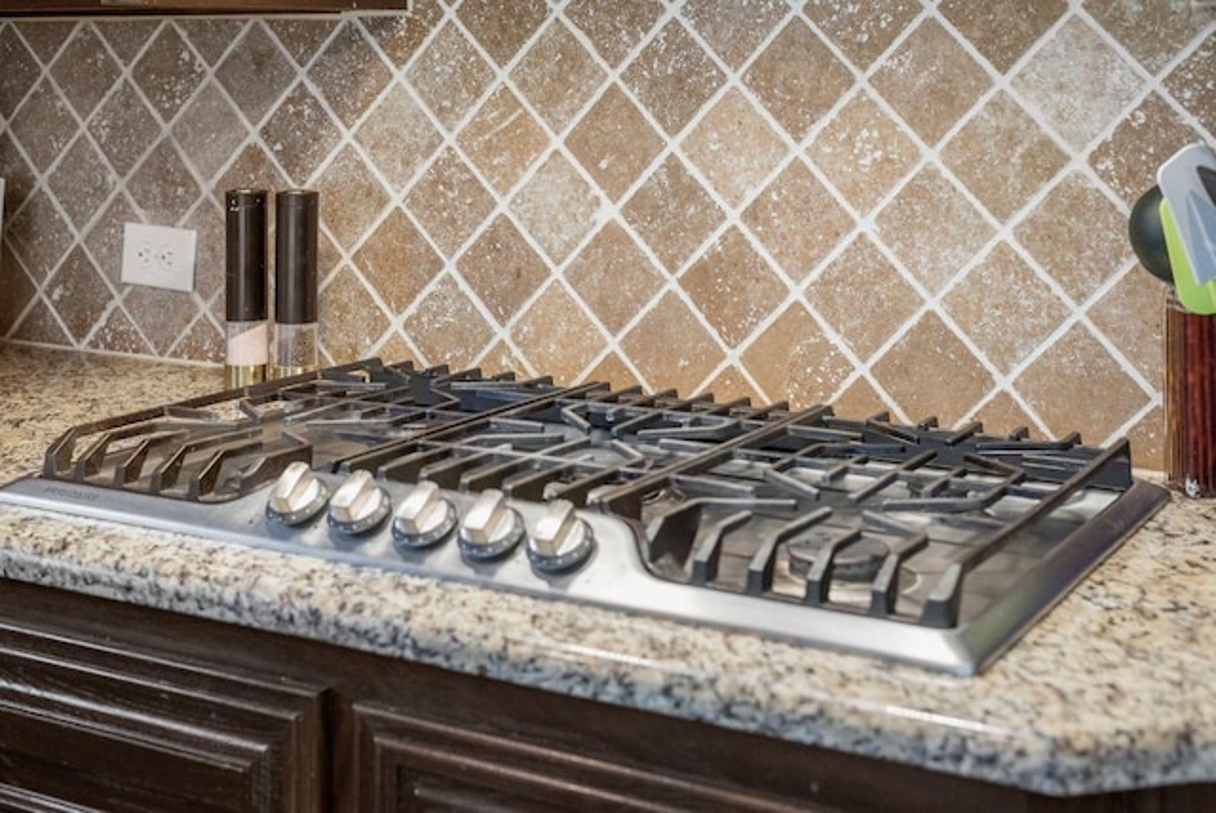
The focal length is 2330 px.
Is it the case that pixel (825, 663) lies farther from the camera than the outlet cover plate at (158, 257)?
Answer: no
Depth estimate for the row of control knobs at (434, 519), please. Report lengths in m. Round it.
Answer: Looks like 1.84 metres.
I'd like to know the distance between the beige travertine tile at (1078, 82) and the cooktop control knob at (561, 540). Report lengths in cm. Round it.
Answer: roughly 79 centimetres
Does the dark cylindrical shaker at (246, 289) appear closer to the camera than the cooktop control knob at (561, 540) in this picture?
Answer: no
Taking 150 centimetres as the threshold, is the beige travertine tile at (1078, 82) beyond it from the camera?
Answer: yes
